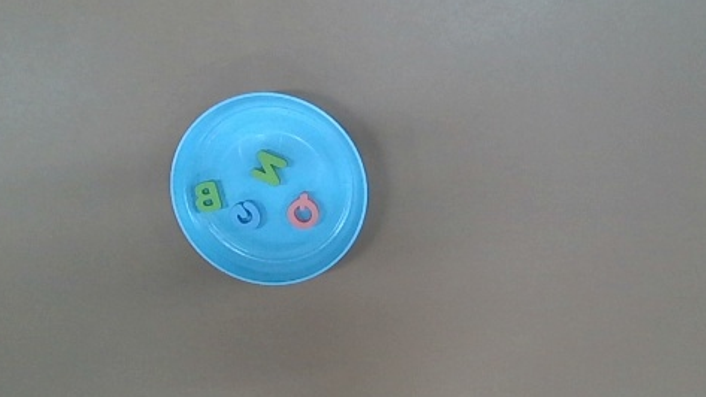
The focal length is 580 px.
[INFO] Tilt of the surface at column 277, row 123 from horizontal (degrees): 10
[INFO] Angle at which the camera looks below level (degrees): 75
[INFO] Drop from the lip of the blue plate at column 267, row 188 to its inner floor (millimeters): 19
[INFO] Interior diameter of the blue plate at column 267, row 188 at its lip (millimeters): 187
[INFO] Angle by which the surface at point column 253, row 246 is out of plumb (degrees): 80
